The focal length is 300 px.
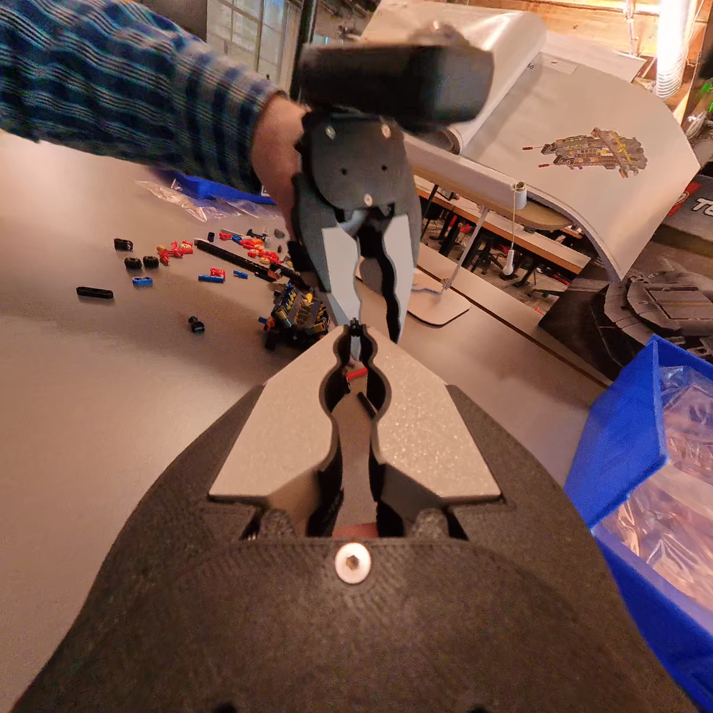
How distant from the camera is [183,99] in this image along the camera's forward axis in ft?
0.673

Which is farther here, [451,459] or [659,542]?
[659,542]

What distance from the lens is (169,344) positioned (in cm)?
23.1

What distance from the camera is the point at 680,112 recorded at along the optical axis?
396.9 centimetres

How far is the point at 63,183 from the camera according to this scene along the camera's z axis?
1.224 ft

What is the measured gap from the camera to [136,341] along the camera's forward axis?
0.731ft

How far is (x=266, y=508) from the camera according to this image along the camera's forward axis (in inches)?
2.46

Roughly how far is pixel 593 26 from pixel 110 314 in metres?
7.361

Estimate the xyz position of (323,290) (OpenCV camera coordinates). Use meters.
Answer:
(-0.023, -0.045, 0.207)

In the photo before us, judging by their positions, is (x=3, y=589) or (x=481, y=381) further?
(x=481, y=381)

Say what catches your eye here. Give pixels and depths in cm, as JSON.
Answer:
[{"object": "instruction booklet", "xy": [578, 154], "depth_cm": 34.0}, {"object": "partly built model", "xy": [299, 312], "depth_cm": 28.2}, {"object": "grey table", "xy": [116, 386], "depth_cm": 19.0}]

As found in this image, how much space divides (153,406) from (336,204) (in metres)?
0.171

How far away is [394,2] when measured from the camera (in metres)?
0.421

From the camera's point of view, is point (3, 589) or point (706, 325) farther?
point (706, 325)

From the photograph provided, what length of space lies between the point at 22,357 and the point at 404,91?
25.8cm

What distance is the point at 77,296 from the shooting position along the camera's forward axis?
23.8 cm

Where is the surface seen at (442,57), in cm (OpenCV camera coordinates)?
(3.1, -10.8, 10.8)

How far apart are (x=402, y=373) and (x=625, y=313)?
1.701 ft
